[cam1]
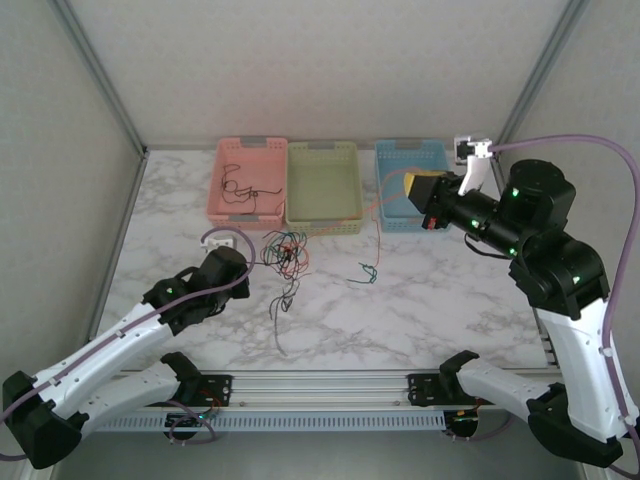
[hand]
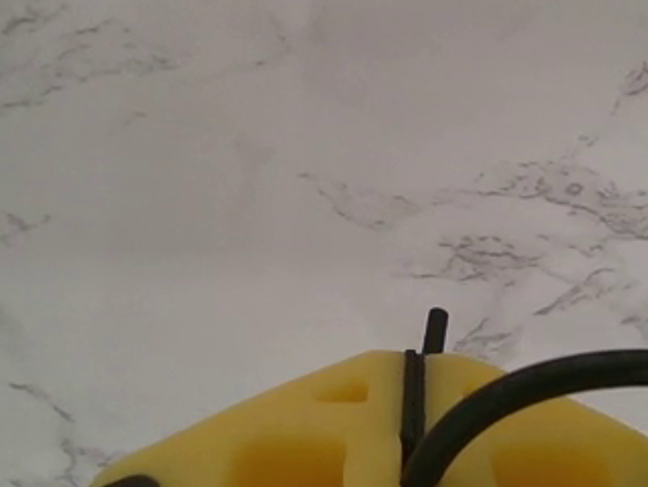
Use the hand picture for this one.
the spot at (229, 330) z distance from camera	0.237 metres
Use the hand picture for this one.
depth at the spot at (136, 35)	0.244 metres
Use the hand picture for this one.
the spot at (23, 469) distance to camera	0.232 metres
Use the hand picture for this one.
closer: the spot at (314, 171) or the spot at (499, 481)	the spot at (499, 481)
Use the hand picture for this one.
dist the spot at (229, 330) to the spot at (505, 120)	0.107 metres
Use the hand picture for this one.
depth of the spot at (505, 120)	0.246 metres
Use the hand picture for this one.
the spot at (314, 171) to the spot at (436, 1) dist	0.069 metres
